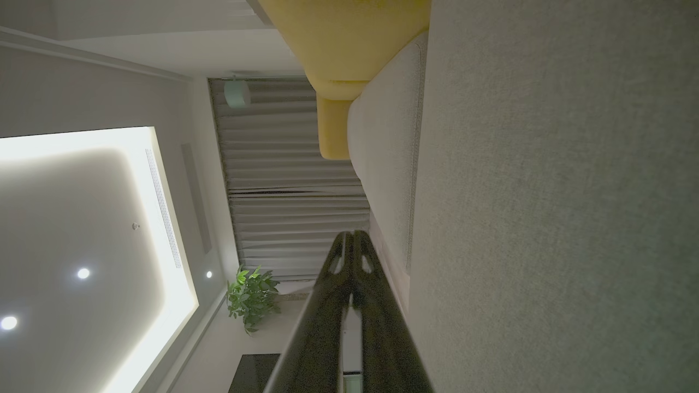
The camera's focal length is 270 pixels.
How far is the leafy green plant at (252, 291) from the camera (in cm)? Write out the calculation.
Real span ≈ 69.1 cm
Edges: (249, 271), (257, 323)
Apparent span = sqrt((257 - 249)^2 + (323 - 271)^2) = 53 px
Depth = focal length * real span / apparent span = 270 * 69.1 / 53 = 352.0 cm
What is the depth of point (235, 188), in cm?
380.2
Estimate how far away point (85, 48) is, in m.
1.739
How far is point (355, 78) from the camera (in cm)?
134.4
